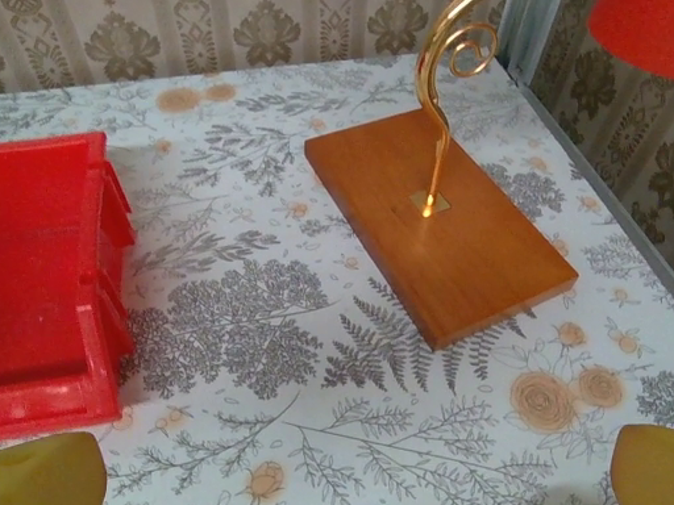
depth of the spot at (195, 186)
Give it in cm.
42.6 cm.
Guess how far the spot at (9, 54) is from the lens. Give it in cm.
48.6 cm.
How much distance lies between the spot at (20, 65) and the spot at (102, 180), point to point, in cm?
27.5 cm.
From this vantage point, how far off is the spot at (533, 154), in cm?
46.2 cm.
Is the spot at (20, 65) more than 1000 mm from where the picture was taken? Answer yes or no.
No.
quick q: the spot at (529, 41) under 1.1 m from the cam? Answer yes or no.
Yes.
